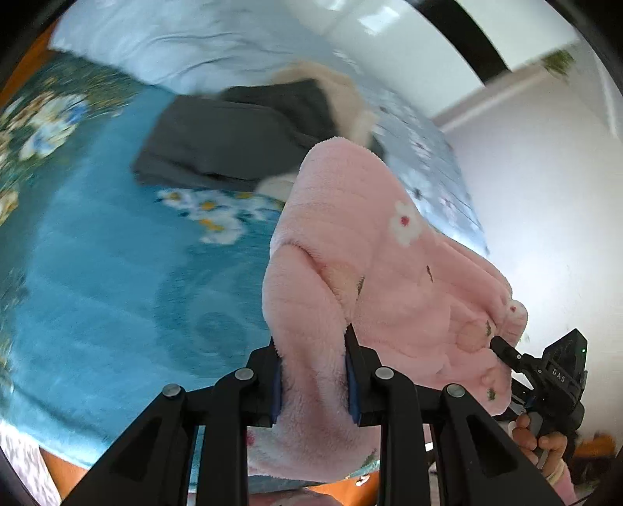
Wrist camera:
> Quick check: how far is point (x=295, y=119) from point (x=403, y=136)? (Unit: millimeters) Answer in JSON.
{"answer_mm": 602}
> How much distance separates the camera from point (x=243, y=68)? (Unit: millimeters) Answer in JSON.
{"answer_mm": 422}
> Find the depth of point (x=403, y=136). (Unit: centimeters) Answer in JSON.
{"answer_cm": 78.0}
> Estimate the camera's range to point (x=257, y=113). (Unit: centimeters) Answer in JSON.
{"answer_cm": 36.3}
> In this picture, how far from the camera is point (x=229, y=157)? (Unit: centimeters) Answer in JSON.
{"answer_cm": 35.4}
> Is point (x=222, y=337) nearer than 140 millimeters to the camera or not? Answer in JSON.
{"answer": false}
